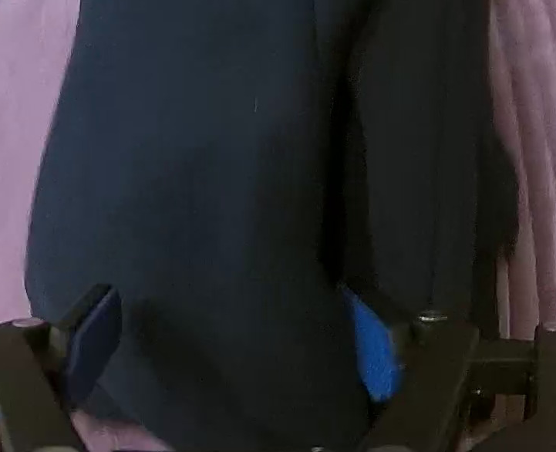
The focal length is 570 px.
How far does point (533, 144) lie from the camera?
18.0 cm

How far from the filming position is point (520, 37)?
19.2 cm

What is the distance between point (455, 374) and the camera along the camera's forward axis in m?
0.079

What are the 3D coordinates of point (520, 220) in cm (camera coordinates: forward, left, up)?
(17.6, -7.9, 0.0)

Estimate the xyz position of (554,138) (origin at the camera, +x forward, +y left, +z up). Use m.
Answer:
(0.175, -0.093, 0.027)

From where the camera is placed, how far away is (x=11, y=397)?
0.226ft

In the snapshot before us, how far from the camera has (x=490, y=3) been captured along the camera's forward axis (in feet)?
0.653

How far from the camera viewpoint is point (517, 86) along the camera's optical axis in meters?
0.188

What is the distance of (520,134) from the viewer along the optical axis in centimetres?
18.4

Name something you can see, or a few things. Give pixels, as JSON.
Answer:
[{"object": "garment", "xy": [220, 80]}]

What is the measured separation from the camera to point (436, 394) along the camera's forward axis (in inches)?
2.89
